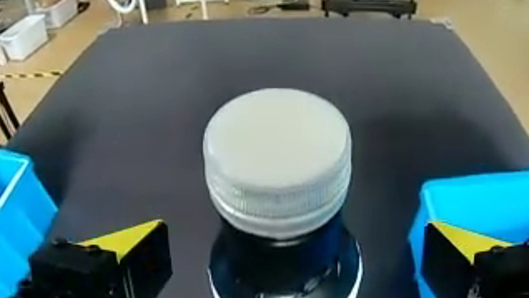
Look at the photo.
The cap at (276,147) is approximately 3.7 centimeters in width.
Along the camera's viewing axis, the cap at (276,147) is 8.7 centimeters out.
